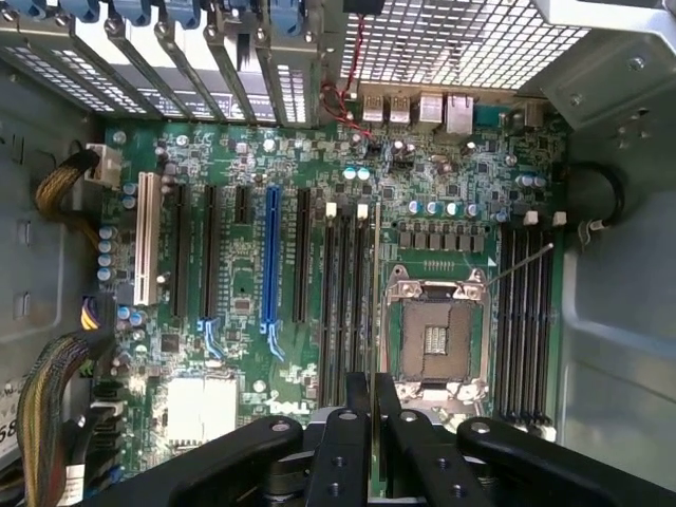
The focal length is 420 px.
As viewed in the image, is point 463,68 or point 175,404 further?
point 175,404

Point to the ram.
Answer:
[377,285]

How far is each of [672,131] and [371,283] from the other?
18.5cm

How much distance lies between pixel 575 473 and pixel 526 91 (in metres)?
0.241

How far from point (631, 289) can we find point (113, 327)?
1.058 ft

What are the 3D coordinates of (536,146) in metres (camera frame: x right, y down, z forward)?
(0.143, -0.081, 0.296)

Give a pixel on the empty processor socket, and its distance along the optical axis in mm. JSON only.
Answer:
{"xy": [437, 338], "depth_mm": 292}

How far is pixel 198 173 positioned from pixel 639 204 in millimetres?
272

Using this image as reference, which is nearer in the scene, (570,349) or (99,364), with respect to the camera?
(99,364)

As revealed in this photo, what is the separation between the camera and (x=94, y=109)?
0.262 meters

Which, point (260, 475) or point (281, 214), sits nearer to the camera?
point (260, 475)

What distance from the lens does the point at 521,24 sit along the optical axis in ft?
0.589

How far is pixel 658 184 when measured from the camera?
0.220 meters

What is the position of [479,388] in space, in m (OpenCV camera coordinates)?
(0.100, 0.092, 0.293)

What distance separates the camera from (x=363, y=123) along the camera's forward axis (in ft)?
0.923

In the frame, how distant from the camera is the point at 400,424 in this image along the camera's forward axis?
106mm

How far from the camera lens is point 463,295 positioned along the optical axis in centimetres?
29.2

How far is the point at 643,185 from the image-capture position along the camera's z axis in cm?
23.0

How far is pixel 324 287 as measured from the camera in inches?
11.26
